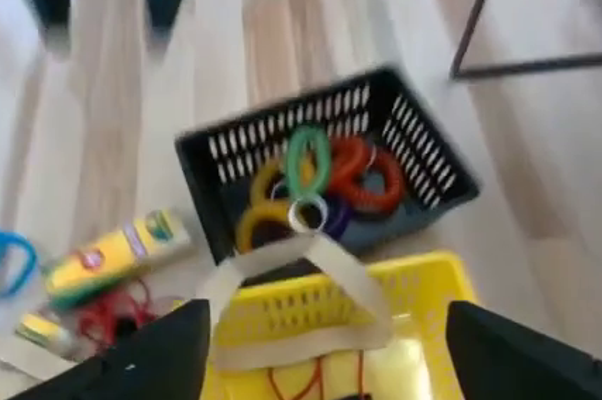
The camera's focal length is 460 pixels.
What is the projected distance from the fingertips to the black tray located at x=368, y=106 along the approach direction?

23.9 cm.

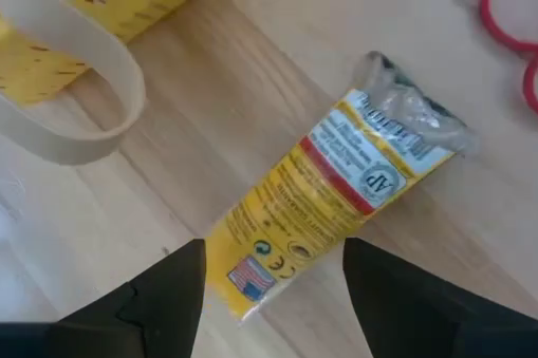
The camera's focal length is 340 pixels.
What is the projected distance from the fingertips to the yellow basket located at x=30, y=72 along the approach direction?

3.5 cm.

